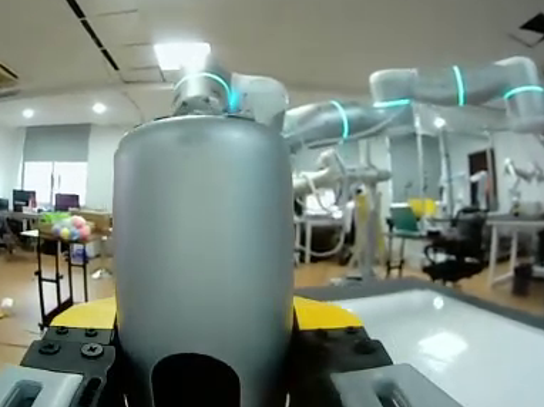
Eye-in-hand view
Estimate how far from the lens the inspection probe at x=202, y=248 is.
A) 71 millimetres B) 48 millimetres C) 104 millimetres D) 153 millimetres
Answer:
A
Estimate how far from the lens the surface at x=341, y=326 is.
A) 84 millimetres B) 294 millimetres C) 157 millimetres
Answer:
A
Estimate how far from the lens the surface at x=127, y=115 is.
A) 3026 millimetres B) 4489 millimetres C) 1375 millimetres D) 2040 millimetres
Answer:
B
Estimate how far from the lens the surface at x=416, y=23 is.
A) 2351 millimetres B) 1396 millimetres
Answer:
A
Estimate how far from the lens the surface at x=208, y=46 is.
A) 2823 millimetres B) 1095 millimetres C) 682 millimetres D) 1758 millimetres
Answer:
A
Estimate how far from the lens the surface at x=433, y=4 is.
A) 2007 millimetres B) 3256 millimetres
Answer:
A
